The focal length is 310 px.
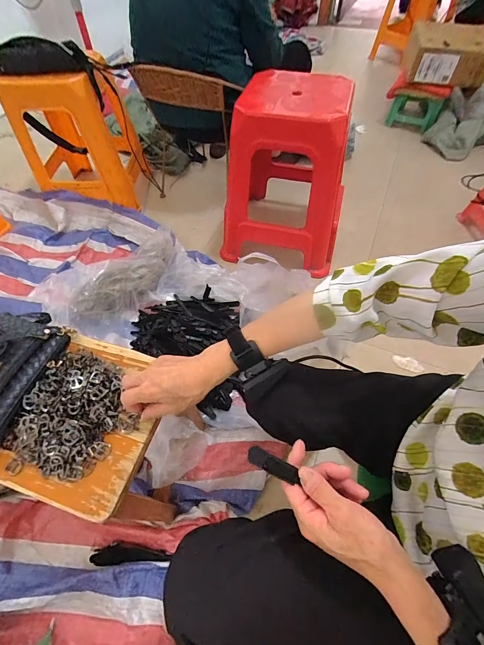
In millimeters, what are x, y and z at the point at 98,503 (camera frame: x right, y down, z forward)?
(-179, 226, 383)

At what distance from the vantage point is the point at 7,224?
1.279 m

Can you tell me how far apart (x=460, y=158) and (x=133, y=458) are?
6.537 feet

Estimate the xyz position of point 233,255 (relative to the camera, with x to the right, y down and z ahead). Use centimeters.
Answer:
(-3.4, -25.7, 117.4)

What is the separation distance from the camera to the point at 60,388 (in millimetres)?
451

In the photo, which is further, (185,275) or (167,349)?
(185,275)

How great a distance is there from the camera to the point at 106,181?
1191 millimetres

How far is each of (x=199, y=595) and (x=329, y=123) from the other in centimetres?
96.8

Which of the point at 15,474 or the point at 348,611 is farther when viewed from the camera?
the point at 15,474

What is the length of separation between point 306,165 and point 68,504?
4.158 feet

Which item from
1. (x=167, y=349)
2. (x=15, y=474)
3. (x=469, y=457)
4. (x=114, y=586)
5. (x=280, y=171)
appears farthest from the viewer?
(x=280, y=171)

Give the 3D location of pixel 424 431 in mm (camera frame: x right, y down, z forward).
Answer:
(233, 139, 391)

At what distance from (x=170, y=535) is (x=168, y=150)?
1.450 m

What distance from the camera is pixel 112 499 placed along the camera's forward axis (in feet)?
1.264

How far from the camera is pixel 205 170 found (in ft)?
5.249

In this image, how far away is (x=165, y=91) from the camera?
3.176 ft

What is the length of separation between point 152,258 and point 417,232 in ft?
3.884

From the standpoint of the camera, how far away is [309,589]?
307mm

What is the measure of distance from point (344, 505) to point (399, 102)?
210.2 cm

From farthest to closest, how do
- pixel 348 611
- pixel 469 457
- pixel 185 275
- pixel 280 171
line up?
pixel 280 171 > pixel 185 275 > pixel 469 457 > pixel 348 611

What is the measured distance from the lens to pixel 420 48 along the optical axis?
1.473 m

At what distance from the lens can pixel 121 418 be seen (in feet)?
1.438

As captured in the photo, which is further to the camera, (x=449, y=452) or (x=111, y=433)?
(x=111, y=433)
